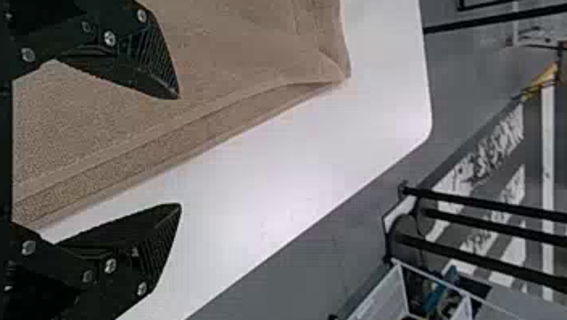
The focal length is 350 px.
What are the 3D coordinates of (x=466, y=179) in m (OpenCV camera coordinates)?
(1.496, 0.159, 2.772)

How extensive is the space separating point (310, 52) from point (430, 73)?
6.940 feet

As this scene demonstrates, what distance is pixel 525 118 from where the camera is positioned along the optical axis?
12.150 feet

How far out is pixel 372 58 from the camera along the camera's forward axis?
1.701ft

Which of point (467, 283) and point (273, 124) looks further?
point (467, 283)

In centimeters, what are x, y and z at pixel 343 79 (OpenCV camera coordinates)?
(7.7, -10.3, 44.0)

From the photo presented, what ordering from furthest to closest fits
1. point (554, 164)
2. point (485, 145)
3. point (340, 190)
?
1. point (554, 164)
2. point (485, 145)
3. point (340, 190)

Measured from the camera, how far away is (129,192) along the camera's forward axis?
0.311 metres

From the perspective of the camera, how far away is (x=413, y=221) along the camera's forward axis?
2208 millimetres

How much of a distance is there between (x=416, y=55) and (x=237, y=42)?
1.216 feet

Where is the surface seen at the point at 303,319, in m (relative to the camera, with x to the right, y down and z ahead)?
(0.096, 0.750, 1.659)

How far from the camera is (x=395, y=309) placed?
2.043m

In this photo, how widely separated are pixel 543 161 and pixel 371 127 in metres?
5.072

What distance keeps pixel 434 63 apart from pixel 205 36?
228.2cm

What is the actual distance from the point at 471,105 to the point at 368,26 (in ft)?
8.620

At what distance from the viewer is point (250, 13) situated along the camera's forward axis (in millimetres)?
375

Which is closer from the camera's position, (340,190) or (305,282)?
(340,190)

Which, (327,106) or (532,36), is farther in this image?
(532,36)

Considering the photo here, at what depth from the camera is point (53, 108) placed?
24.9 centimetres

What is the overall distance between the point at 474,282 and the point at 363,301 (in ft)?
2.993

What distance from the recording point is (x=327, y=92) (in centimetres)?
46.1

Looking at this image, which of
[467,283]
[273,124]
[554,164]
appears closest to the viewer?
[273,124]

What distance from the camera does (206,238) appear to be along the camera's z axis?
36.6cm
